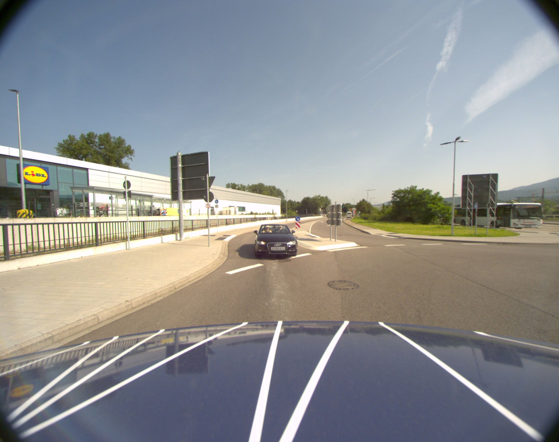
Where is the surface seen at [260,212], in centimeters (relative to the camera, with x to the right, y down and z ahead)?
(-600, -332, 5812)

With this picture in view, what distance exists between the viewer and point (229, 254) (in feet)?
30.4

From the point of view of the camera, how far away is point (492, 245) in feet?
41.7

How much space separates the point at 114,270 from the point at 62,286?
1422mm

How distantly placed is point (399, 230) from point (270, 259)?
2039 cm

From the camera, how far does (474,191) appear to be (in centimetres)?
2099

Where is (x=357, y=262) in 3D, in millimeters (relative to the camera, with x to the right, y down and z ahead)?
(3045, 1557, 7775)

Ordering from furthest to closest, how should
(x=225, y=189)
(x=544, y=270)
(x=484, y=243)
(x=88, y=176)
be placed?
(x=225, y=189) > (x=88, y=176) > (x=484, y=243) > (x=544, y=270)

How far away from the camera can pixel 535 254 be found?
9.75 metres

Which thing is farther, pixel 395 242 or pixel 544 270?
pixel 395 242

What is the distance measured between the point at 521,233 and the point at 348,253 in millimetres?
19760

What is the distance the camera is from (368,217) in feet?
174

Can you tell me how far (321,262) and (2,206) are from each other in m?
18.3

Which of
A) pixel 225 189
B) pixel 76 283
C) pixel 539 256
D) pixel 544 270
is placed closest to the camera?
pixel 76 283

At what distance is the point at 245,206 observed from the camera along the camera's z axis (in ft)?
191

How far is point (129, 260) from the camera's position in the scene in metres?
7.46

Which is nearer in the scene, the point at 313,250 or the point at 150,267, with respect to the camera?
the point at 150,267

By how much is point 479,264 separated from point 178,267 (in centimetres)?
1095

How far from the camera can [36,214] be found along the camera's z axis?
42.5 feet

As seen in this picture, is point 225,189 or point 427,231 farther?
point 225,189

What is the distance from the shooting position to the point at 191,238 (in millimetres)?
14641

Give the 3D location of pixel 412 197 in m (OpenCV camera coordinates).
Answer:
(23.05, -4.46, 34.40)

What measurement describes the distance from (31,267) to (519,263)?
1679cm
